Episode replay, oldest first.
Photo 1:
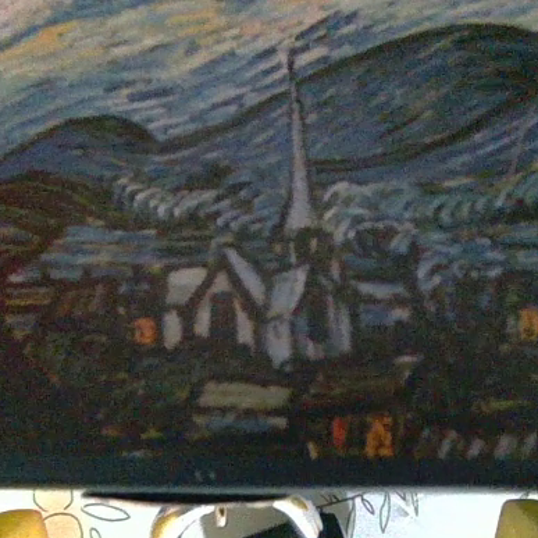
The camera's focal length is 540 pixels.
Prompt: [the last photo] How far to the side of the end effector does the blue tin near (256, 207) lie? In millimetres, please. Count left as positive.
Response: 2

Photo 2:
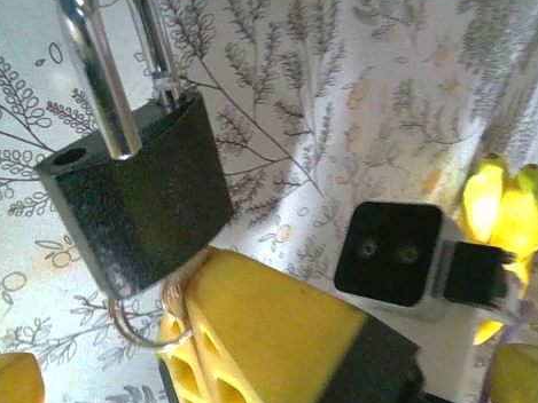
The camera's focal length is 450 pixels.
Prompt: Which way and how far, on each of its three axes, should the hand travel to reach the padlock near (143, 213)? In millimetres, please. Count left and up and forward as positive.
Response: [20, 39, -3]

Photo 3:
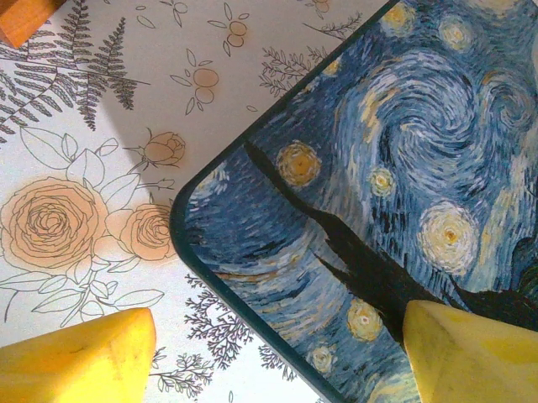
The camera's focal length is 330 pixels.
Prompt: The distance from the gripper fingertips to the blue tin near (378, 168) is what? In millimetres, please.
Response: 55

